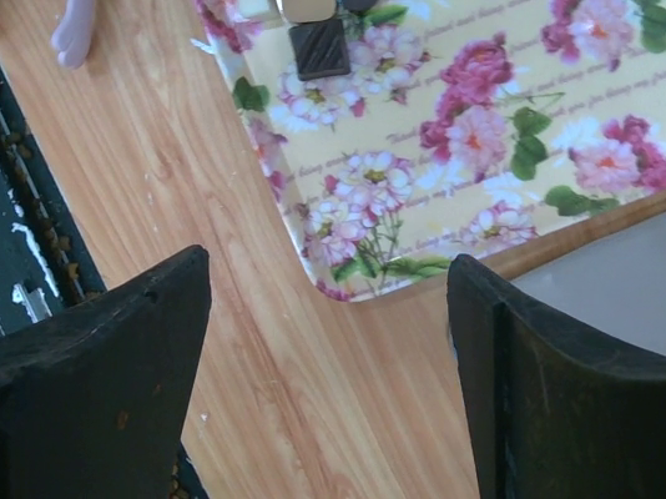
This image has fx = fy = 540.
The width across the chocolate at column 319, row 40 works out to 2.5 centimetres.
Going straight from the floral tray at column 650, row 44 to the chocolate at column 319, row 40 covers 16.4 centimetres.
